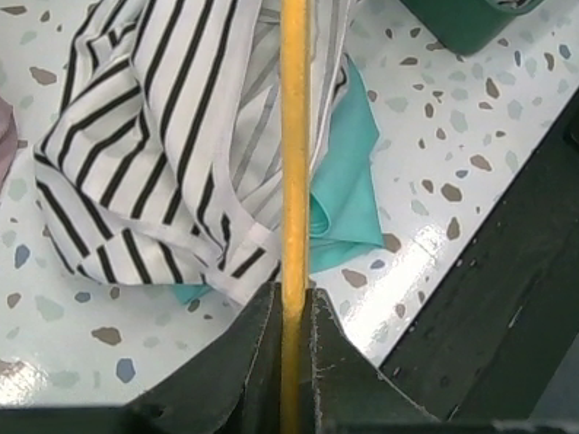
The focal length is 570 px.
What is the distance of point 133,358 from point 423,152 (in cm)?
27.2

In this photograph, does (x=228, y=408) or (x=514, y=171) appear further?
(x=514, y=171)

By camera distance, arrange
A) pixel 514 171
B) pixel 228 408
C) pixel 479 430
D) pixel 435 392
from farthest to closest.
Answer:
1. pixel 514 171
2. pixel 435 392
3. pixel 228 408
4. pixel 479 430

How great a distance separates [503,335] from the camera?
43.3cm

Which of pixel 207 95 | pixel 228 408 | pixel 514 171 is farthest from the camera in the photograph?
pixel 514 171

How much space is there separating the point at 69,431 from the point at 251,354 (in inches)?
2.43

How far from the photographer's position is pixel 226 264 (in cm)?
33.8

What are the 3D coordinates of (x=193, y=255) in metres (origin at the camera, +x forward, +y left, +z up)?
(0.342, 0.056, -0.023)

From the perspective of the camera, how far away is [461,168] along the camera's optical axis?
1.536ft

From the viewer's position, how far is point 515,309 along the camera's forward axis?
0.440 metres

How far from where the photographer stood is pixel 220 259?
13.35 inches

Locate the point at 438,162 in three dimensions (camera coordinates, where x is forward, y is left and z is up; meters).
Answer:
(0.466, -0.124, 0.046)

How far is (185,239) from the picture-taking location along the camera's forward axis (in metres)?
0.336

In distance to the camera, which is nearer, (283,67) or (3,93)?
(283,67)

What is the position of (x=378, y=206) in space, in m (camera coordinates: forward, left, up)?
(0.446, -0.071, 0.009)

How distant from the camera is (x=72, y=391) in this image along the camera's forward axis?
376 mm

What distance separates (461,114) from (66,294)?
0.342 meters

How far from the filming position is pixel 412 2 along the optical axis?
1.593 ft

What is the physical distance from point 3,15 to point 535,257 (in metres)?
0.455

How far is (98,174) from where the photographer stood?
1.096ft

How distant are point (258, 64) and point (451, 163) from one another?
0.613 ft

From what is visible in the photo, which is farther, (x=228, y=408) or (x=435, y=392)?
(x=435, y=392)

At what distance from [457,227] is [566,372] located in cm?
14.1
